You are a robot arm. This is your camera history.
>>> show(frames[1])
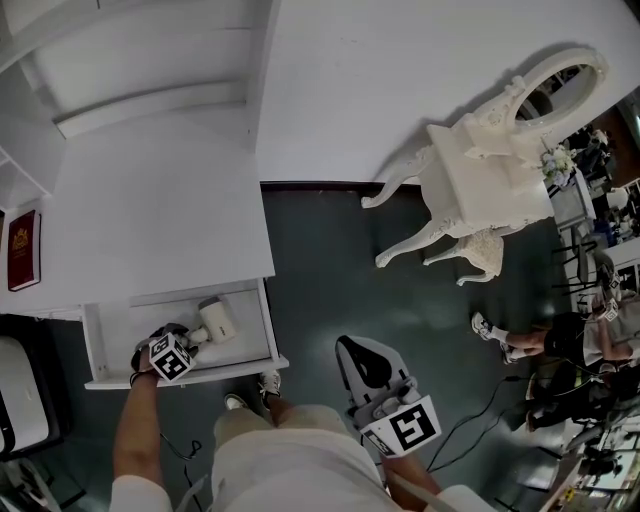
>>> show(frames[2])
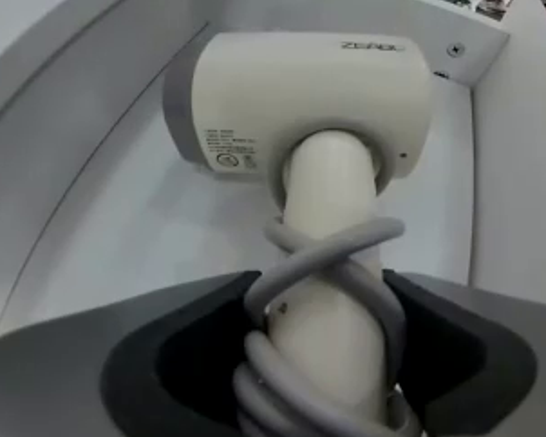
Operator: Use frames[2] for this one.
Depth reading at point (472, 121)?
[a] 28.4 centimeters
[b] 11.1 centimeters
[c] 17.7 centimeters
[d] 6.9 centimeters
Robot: [c] 17.7 centimeters
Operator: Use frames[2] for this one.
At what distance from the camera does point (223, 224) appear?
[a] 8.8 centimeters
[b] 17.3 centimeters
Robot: [b] 17.3 centimeters
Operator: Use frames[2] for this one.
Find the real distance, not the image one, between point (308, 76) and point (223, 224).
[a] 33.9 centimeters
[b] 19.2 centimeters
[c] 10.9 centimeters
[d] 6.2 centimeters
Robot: [c] 10.9 centimeters
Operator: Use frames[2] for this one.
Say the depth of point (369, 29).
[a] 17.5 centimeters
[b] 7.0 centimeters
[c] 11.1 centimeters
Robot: [a] 17.5 centimeters
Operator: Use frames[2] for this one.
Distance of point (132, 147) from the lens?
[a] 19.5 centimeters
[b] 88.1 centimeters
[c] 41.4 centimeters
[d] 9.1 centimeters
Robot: [a] 19.5 centimeters
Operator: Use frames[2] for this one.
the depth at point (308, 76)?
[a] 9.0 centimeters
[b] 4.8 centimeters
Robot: [a] 9.0 centimeters
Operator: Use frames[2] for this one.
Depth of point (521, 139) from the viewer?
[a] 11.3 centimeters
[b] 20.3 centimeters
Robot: [a] 11.3 centimeters
